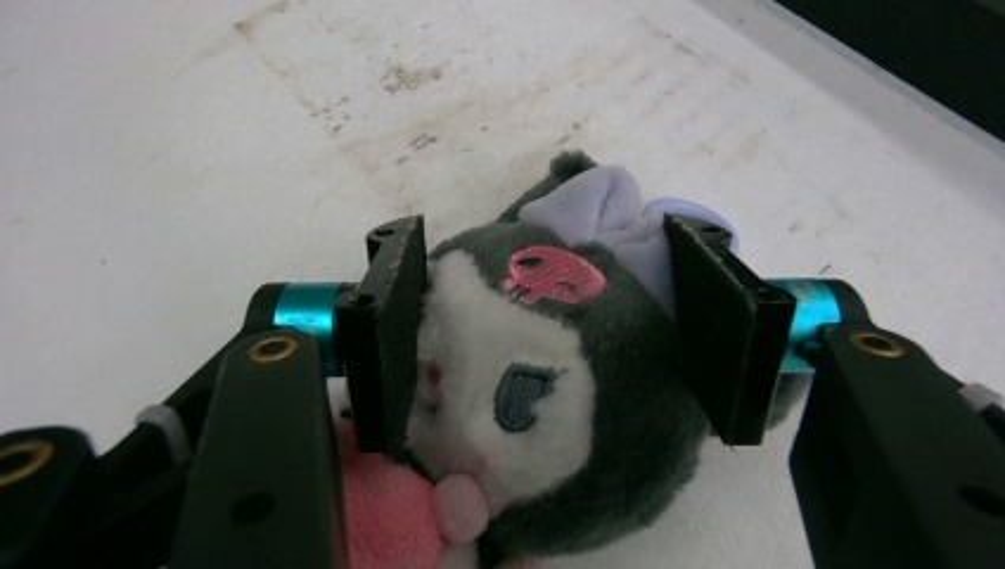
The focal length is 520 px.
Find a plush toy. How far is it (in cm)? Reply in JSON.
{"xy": [560, 425], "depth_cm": 8.4}
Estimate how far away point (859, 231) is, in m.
0.148
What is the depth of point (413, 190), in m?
0.160
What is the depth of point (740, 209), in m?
0.153
